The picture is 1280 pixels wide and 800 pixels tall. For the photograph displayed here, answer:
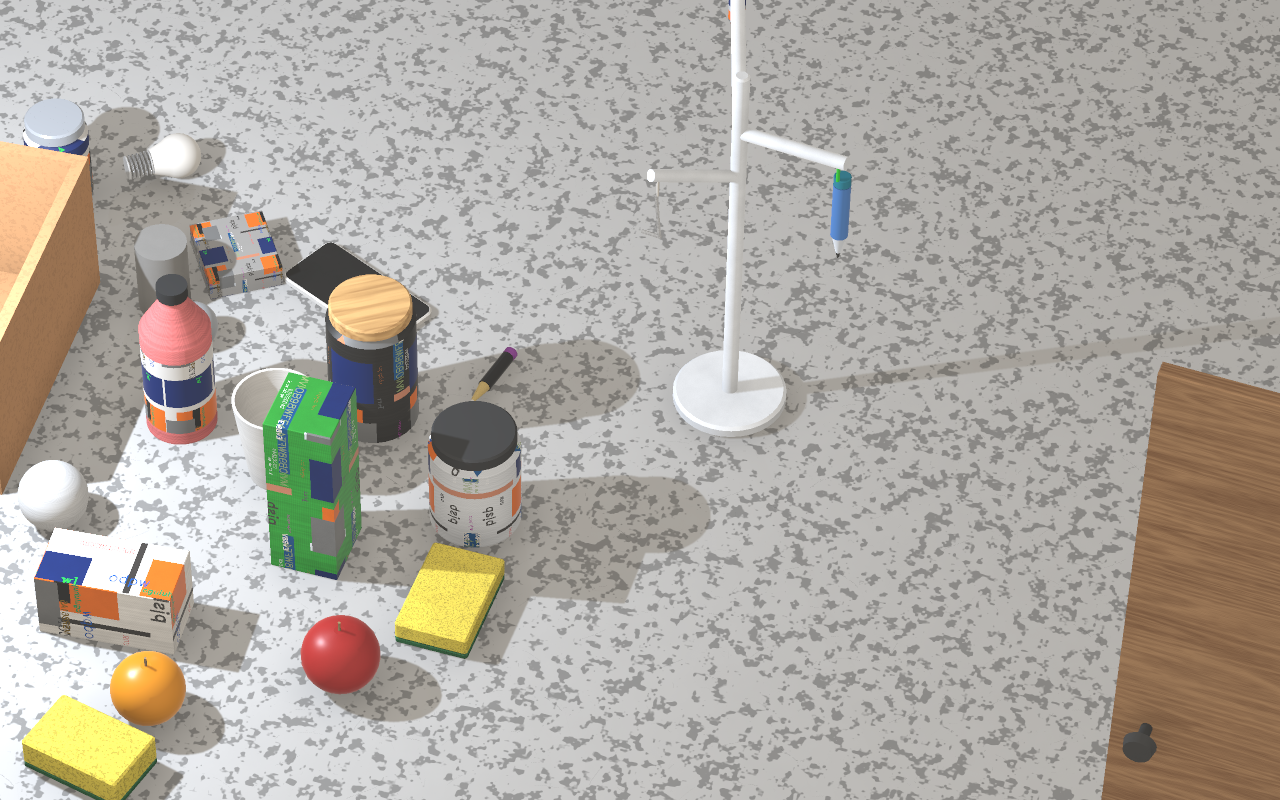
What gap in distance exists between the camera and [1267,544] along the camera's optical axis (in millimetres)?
3585

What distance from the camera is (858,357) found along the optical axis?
462.4cm

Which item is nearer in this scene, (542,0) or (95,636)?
(95,636)

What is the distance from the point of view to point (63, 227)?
4.52 m

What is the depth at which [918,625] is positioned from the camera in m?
4.38

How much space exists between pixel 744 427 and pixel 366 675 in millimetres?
489

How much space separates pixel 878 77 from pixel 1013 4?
0.622ft

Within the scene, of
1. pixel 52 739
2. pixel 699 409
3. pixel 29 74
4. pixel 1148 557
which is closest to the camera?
pixel 1148 557

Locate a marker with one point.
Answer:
[495, 372]

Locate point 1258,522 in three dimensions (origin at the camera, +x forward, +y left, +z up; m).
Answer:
(3.572, -0.470, -0.093)

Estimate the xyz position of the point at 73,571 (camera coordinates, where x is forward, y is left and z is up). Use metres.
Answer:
(4.311, 0.520, -0.157)

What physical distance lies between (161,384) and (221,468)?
103mm

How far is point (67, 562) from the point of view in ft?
14.17

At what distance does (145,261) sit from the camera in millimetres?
4592

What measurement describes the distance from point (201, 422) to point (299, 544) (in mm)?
201

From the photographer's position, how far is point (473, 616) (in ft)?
14.25

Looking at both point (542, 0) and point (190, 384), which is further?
point (542, 0)

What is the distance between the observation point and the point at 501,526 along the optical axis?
4423 millimetres
